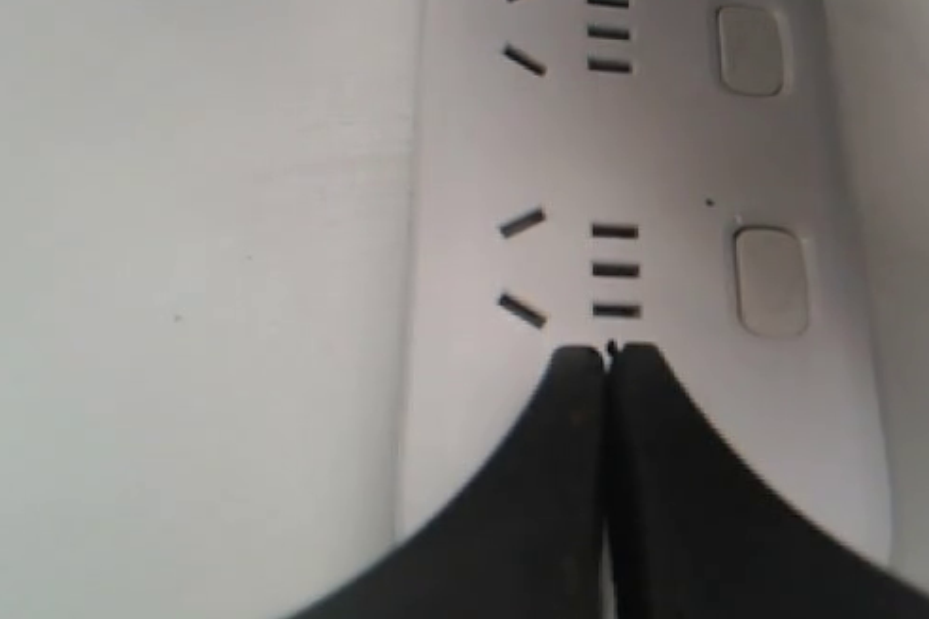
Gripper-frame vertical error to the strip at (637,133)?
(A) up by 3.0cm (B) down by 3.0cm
(A)
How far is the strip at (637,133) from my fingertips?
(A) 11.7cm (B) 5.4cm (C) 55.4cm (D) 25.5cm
(B)
